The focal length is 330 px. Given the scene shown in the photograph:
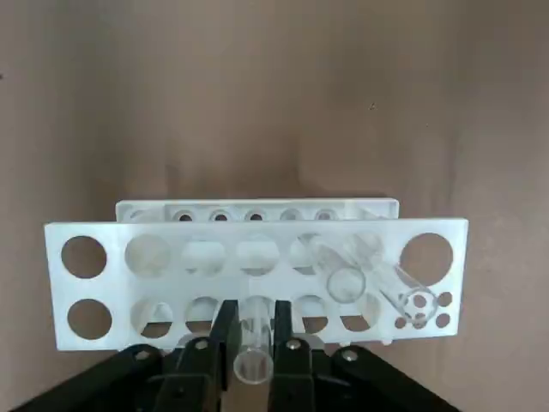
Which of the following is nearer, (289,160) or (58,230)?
(58,230)

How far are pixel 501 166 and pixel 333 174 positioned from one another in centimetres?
13.9

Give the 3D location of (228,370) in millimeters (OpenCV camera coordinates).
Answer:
(-18, 60, 124)

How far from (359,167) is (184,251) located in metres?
0.155

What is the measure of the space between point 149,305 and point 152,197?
10.0cm

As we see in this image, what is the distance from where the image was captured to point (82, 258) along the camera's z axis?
258 mm

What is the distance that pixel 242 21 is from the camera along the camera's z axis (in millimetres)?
239

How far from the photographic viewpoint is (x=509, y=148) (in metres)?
0.267

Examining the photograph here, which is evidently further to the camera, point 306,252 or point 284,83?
point 284,83

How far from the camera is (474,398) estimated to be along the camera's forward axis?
0.303m

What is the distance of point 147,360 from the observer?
102 millimetres

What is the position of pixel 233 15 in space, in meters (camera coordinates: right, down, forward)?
(-0.030, -0.141, 0.237)

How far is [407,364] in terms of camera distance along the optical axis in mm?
293

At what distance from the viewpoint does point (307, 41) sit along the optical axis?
24.4 cm

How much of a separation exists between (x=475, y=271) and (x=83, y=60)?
1.151 ft

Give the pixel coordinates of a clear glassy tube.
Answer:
[255,339]

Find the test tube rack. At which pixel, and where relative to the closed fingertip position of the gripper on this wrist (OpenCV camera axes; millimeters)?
[258,258], offset (-1, -25, 24)

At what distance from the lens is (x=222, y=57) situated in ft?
0.793

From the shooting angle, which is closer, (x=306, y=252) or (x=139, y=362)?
(x=139, y=362)
